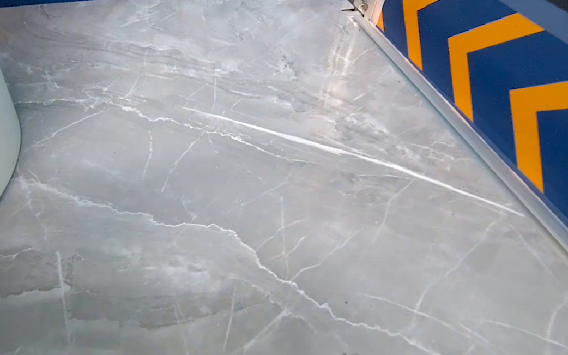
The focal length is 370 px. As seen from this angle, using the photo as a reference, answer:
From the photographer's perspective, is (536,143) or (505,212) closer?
(505,212)

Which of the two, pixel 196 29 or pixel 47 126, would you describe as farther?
pixel 196 29

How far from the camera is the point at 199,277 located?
194mm

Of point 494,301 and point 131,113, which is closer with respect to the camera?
point 494,301

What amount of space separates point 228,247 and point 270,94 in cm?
14.3

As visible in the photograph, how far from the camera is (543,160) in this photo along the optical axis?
0.339 m

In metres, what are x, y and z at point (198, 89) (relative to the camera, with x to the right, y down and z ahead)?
(-0.073, -0.069, 0.297)

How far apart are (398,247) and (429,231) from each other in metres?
0.024

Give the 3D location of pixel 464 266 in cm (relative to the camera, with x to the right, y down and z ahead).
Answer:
(9.5, 4.5, 23.2)

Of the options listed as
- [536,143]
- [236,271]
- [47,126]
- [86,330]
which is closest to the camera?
[86,330]

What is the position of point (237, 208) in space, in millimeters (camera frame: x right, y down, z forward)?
(-31, 18, 228)

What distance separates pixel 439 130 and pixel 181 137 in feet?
0.635

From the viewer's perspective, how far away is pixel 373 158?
0.908 feet

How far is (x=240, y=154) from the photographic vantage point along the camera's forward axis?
10.14 inches

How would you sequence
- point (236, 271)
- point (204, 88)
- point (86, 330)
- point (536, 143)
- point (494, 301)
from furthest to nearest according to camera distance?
point (536, 143) → point (204, 88) → point (494, 301) → point (236, 271) → point (86, 330)

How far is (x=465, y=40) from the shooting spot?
0.388 metres

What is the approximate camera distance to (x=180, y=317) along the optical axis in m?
0.179

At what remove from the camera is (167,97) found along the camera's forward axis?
0.285 metres

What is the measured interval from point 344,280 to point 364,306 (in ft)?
0.049

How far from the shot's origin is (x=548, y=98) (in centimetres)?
32.9

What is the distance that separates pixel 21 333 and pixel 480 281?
0.786 feet

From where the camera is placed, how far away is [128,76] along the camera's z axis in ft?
0.969

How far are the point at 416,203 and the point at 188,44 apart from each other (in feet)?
0.765
